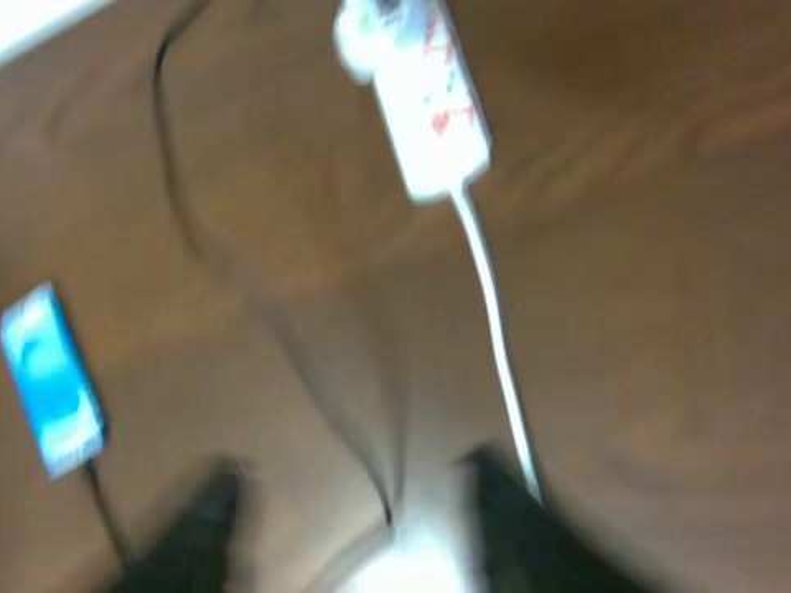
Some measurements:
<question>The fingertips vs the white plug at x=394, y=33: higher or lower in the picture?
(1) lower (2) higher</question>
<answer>(1) lower</answer>
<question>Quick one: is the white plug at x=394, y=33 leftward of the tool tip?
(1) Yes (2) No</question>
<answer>(2) No</answer>
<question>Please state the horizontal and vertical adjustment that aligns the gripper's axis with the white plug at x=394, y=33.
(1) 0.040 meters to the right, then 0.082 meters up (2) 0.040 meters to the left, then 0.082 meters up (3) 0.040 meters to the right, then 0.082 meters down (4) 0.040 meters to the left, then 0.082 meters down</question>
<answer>(1) 0.040 meters to the right, then 0.082 meters up</answer>
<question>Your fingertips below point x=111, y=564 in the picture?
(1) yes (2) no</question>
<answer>(2) no</answer>
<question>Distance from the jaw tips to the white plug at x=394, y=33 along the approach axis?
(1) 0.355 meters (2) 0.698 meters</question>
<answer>(1) 0.355 meters</answer>
